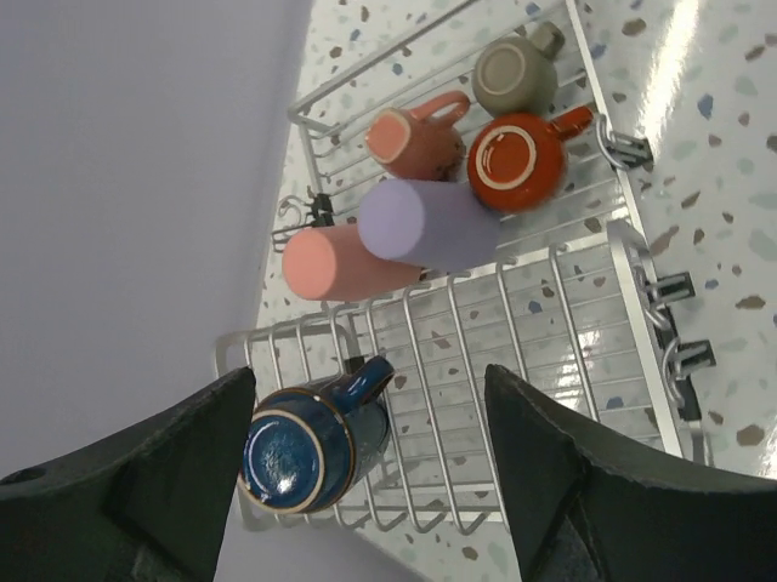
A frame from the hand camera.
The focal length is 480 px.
Moving the pink tumbler near 328,263 over to the beige cup near 514,78 requires a horizontal shift in the frame to the right.
The dark blue-black cup near 319,433, as compared with the beige cup near 514,78, is found further to the left in the image.
Considering only the image's vertical axis, the way the lavender tumbler near 432,224 lies from the beige cup near 514,78 is down.
Vertical direction in the photo, the dark blue-black cup near 319,433 to the pink tumbler near 328,263: up.
depth from camera, the dark blue-black cup near 319,433 vs the lavender tumbler near 432,224: closer
depth from camera, the dark blue-black cup near 319,433 vs the beige cup near 514,78: closer
